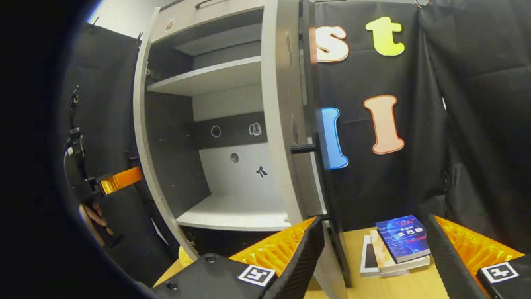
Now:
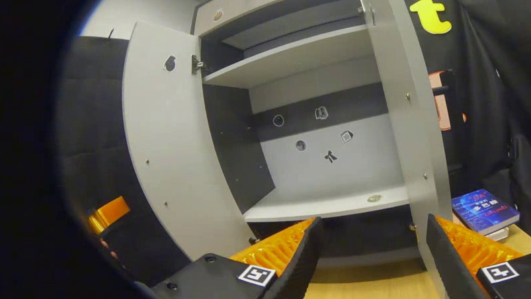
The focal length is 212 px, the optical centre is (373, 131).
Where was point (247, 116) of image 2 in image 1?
[188, 124]
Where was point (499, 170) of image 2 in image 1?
[435, 196]
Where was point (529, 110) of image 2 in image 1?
[469, 141]
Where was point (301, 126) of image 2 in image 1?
[237, 139]
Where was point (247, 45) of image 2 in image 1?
[198, 53]
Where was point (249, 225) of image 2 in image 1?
[183, 230]
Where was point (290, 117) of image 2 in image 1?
[227, 129]
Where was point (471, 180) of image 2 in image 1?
[406, 203]
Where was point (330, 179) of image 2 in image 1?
[260, 193]
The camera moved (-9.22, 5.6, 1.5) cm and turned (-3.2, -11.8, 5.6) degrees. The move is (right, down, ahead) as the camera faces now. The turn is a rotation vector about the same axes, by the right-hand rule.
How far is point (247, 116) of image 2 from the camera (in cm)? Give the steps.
In image 1: (188, 124)
Lens distortion: too large to triangulate
Depth by eye ~ 66.0 cm
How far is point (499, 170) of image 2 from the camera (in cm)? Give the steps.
In image 1: (435, 196)
Lens distortion: too large to triangulate
Depth by eye ~ 98.2 cm
